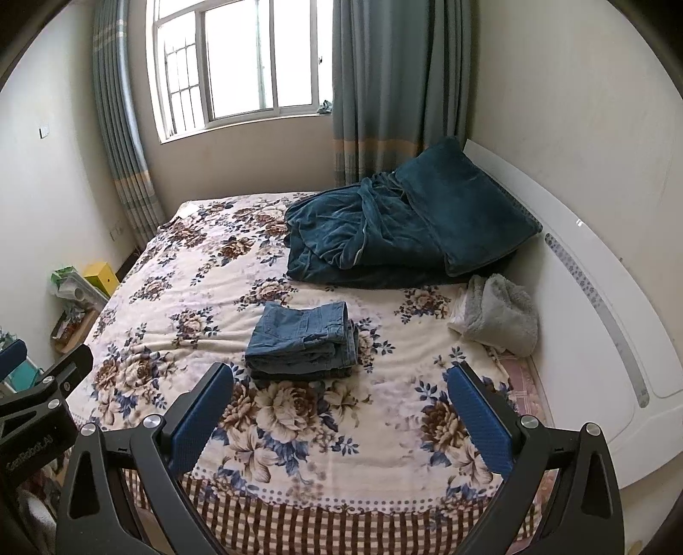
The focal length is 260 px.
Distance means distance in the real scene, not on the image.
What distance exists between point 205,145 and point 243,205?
0.736 meters

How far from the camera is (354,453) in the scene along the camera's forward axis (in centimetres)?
62.2

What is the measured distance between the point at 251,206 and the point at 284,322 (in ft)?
3.693

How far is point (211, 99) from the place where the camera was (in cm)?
173.2

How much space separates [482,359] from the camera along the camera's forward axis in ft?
2.708

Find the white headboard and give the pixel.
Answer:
(598, 308)

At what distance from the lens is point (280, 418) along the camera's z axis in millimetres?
696

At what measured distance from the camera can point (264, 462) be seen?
0.595m

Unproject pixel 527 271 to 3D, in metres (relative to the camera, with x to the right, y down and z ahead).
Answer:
(0.848, -0.067, 0.948)

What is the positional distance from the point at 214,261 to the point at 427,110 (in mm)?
1875

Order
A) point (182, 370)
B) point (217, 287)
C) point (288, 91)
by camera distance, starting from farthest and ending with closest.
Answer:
point (288, 91) > point (217, 287) > point (182, 370)

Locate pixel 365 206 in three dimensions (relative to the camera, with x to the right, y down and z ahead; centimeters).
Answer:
(13.5, -38.8, 122.8)

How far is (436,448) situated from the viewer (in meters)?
0.615

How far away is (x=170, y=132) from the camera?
5.971ft

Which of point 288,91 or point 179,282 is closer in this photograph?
point 179,282

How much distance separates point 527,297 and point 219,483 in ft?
4.087

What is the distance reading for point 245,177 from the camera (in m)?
1.937

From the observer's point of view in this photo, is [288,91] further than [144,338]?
Yes

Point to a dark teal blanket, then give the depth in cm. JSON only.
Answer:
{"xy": [367, 239], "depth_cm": 102.8}
